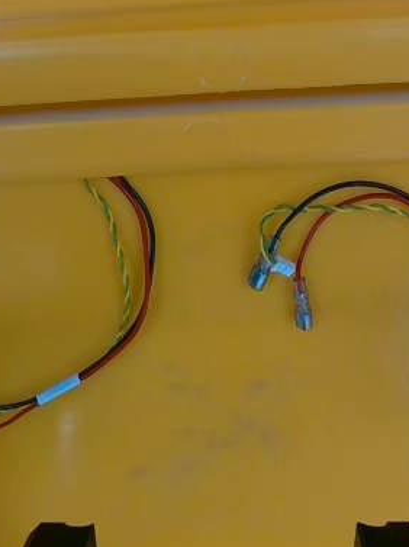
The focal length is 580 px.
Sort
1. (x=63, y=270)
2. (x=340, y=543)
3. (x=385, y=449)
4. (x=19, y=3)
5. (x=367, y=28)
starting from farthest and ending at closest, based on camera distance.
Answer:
(x=340, y=543) → (x=385, y=449) → (x=63, y=270) → (x=19, y=3) → (x=367, y=28)

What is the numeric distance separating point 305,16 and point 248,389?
15.2 centimetres

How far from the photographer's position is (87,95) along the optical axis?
0.459ft

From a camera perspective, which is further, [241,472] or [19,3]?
[241,472]

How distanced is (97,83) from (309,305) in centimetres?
13.2

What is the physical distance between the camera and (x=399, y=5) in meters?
0.186

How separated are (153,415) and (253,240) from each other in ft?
0.314

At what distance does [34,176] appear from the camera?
0.487 ft

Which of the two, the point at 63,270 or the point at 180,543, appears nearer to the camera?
the point at 63,270

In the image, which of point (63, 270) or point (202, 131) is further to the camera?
point (63, 270)

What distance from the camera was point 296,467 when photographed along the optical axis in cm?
27.2

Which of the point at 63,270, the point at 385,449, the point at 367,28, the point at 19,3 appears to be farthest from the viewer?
the point at 385,449

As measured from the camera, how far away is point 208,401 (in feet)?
0.841

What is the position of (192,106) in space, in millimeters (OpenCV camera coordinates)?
(-3, -42, 142)

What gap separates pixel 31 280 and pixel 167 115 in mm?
118

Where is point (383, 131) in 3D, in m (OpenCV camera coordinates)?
(0.045, -0.036, 0.141)

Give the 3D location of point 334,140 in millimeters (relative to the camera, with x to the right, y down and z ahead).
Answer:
(33, -34, 142)

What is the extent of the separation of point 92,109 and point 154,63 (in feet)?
0.065

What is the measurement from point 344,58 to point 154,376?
0.529 ft

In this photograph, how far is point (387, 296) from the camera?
0.761 ft

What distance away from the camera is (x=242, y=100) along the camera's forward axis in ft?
0.463

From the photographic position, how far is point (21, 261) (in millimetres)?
230

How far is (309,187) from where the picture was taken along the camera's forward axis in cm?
21.4
